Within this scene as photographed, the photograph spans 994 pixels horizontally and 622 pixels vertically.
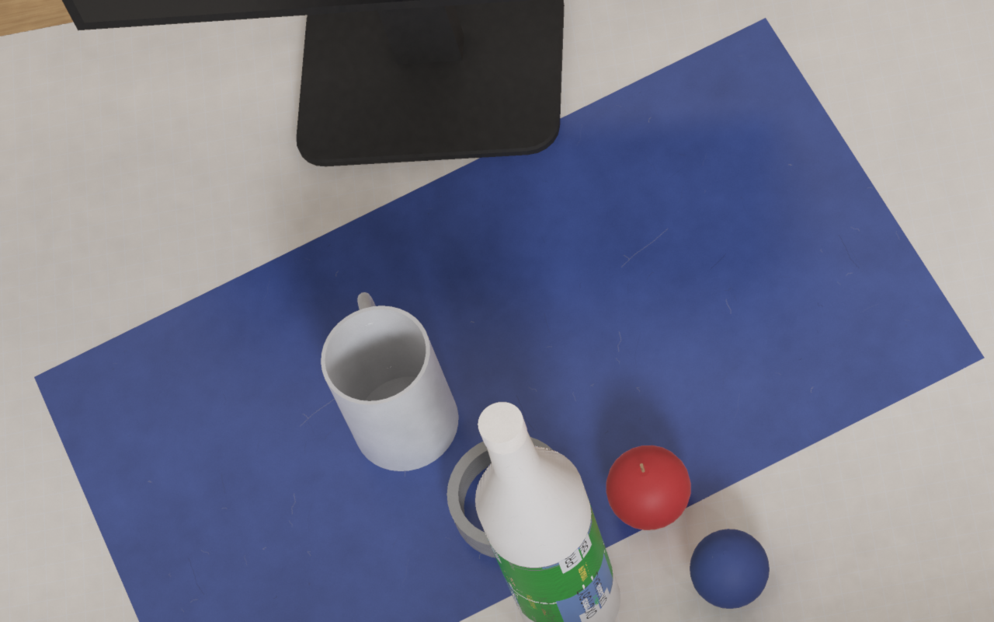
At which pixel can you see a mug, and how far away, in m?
(382, 370), 2.276 m

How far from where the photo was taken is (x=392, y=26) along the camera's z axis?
2.379m

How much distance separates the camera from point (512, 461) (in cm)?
193.9

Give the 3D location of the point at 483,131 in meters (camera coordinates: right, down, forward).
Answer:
(-0.011, -0.147, 2.382)

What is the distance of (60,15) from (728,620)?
1714mm

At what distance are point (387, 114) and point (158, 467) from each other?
353 millimetres

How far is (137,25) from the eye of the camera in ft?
7.793

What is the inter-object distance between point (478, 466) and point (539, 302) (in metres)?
0.152

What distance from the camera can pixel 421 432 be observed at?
7.262 feet

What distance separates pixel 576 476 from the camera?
2.014 m

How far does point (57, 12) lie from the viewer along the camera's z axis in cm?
359.9

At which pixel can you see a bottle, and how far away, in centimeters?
(542, 526), 199.2 centimeters

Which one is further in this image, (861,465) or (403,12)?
(403,12)

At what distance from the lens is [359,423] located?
2.195 metres

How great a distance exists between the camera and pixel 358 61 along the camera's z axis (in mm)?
2437

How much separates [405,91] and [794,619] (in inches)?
22.49

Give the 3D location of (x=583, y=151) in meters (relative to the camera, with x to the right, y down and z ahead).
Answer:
(0.070, -0.129, 2.368)

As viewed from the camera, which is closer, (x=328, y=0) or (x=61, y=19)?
(x=328, y=0)

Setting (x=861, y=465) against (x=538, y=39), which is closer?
(x=861, y=465)
